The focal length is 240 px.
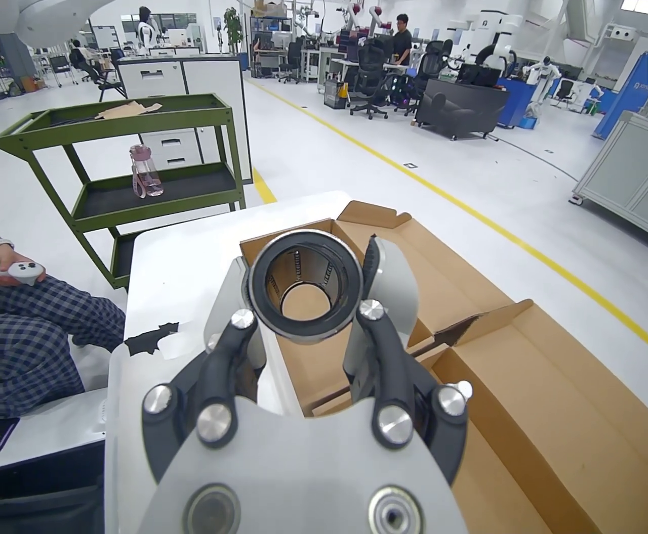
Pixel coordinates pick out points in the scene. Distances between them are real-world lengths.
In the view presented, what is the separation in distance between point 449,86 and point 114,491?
4182mm

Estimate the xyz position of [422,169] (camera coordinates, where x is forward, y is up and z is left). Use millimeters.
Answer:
(2432, 903, -1127)

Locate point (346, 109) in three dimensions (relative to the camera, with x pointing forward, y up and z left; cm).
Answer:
(409.9, 255.2, -57.3)

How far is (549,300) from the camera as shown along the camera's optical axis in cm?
121.9

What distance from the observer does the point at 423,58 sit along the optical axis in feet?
11.677

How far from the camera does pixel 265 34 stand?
5.188m

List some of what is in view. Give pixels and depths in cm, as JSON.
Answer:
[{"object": "green cart", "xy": [197, 181], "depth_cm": 117.9}, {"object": "white table", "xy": [172, 236], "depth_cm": 60.2}]

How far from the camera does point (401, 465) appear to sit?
0.050 metres

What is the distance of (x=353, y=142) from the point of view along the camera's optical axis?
2894mm

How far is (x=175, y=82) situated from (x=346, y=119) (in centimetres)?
268.9

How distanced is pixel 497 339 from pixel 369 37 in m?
4.864

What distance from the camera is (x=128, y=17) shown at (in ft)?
15.085

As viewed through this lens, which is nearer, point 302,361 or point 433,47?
point 302,361

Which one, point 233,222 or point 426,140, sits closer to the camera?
point 233,222

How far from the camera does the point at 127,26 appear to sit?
15.323ft

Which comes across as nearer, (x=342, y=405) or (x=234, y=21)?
(x=342, y=405)

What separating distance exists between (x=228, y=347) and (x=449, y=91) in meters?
4.079

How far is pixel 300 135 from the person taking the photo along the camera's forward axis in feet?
9.803
